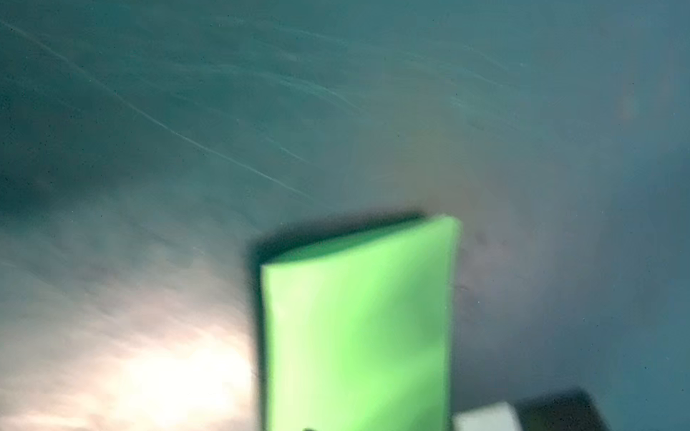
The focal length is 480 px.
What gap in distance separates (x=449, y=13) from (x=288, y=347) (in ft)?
0.472

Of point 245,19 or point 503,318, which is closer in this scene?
point 245,19

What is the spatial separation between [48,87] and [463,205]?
17.8 cm

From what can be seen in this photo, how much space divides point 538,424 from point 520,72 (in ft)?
0.477

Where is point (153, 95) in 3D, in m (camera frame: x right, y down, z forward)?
(-0.059, -0.034, 0.138)

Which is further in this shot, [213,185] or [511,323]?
[511,323]

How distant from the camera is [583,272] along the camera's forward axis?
1.017 ft

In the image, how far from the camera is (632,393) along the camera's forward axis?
38.2cm

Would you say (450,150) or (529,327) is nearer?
(450,150)

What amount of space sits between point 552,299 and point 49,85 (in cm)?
27.4

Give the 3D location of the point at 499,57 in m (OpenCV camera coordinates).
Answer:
(0.071, -0.070, 0.228)

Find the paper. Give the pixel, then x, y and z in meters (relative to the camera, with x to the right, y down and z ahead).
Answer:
(357, 338), at (0.004, 0.046, 0.207)

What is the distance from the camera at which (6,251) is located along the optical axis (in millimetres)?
125

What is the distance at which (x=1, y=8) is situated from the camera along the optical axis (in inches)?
4.38

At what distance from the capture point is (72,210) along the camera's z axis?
133 mm

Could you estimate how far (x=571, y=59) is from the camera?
26.2 centimetres

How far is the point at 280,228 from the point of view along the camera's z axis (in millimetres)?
176

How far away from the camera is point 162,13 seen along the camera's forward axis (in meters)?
0.135
